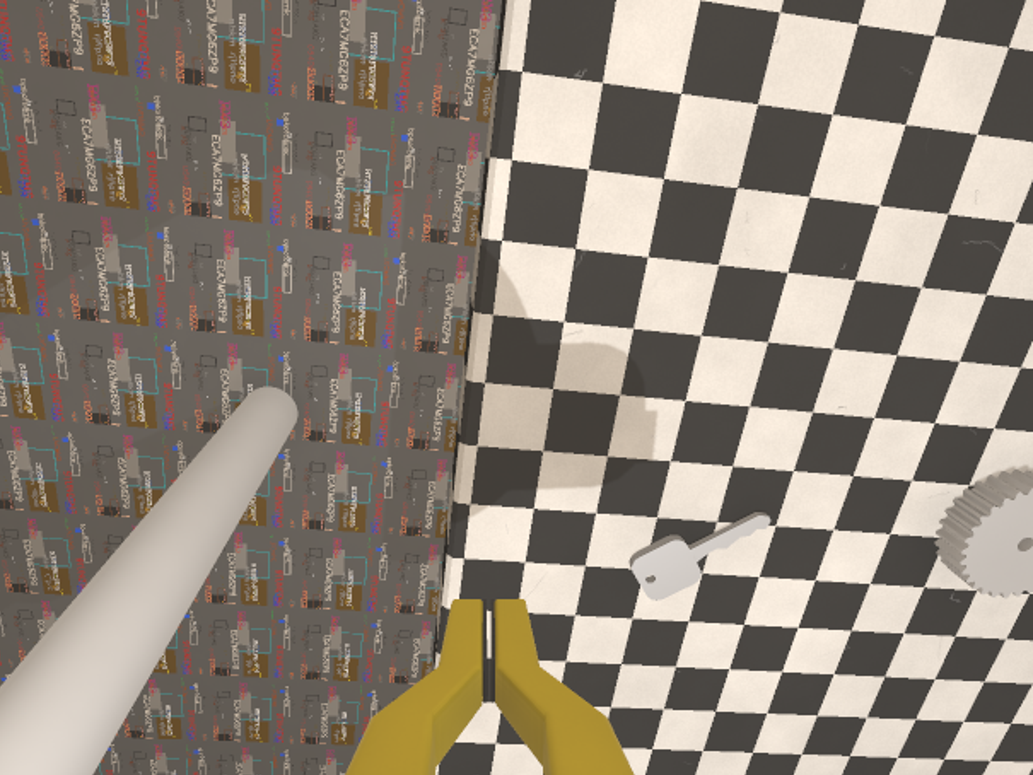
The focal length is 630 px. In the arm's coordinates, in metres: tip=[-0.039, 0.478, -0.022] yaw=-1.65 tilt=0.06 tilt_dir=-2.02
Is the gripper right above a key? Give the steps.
Key: pixel (682, 559)
Spot straight below the gripper: (477, 497)
Error right in the image ≈ 0.079 m
Error up in the image ≈ -0.028 m
Image right, in the arm's axes = (cos(yaw), sin(yaw)) = (cos(-1.65), sin(-1.65)) = (-0.079, -0.997)
Image up, in the arm's axes = (-sin(yaw), cos(yaw)) = (0.997, -0.079)
Move = error right × image right + error up × image up = 0.079 × (-0.079, -0.997) + (-0.028) × (0.997, -0.079) = (-0.034, -0.077) m
Target = tip + move = (-0.039, 0.478) + (-0.034, -0.077) = (-0.073, 0.401) m
Distance to move = √((-0.034)² + (-0.077)²) = 0.084 m
Lined up (within 0.02 m)? 0.084 ≥ 0.02, so no
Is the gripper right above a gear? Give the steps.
Gear: pixel (991, 535)
Spot straight below the gripper: (477, 497)
Error right in the image ≈ 0.193 m
Error up in the image ≈ -0.016 m
Image right, in the arm's axes = (cos(yaw), sin(yaw)) = (cos(-1.65), sin(-1.65)) = (-0.079, -0.997)
Image up, in the arm's axes = (-sin(yaw), cos(yaw)) = (0.997, -0.079)
Move = error right × image right + error up × image up = 0.193 × (-0.079, -0.997) + (-0.016) × (0.997, -0.079) = (-0.031, -0.191) m
Target = tip + move = (-0.039, 0.478) + (-0.031, -0.191) = (-0.070, 0.287) m
Distance to move = √((-0.031)² + (-0.191)²) = 0.193 m
Lined up (within 0.02 m)? 0.193 ≥ 0.02, so no
